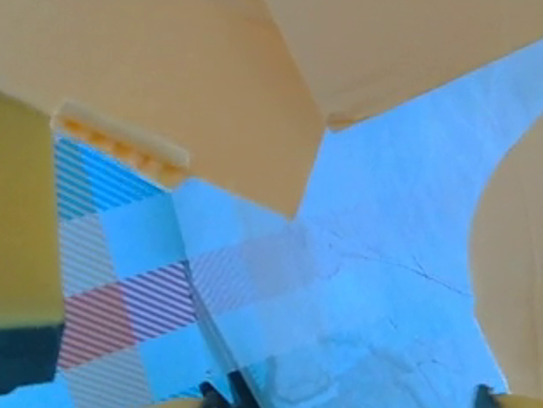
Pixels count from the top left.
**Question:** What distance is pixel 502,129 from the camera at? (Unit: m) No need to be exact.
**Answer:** 0.13 metres.

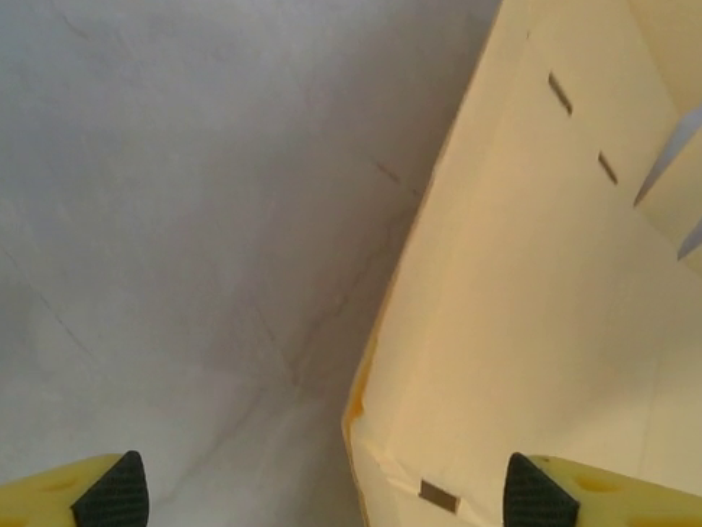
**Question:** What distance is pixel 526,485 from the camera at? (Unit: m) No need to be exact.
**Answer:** 0.09 metres.

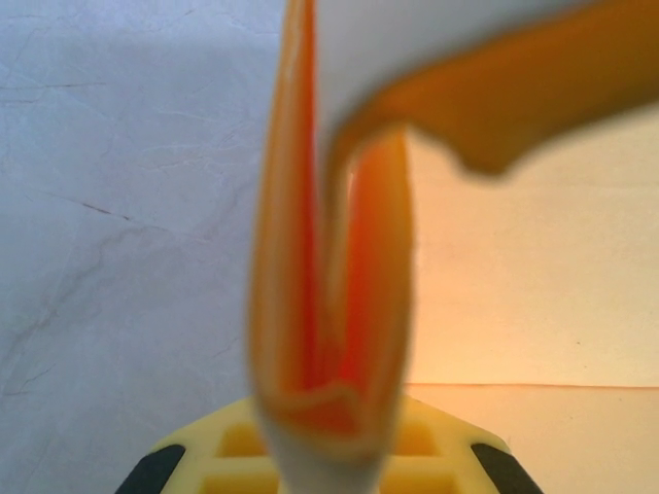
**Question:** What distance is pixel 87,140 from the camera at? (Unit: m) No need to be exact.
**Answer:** 0.16 metres.

